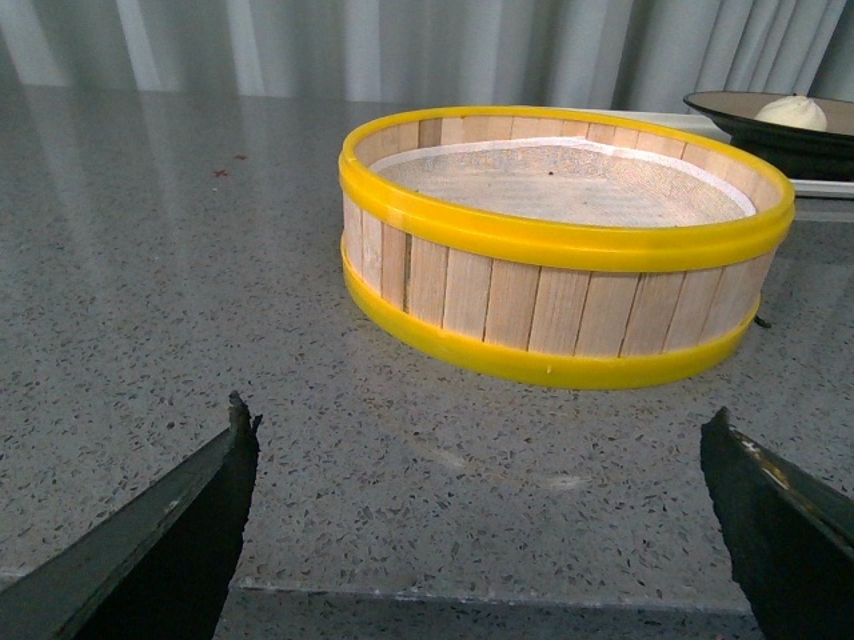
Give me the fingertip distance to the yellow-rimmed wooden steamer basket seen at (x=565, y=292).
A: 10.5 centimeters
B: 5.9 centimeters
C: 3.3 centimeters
A: 10.5 centimeters
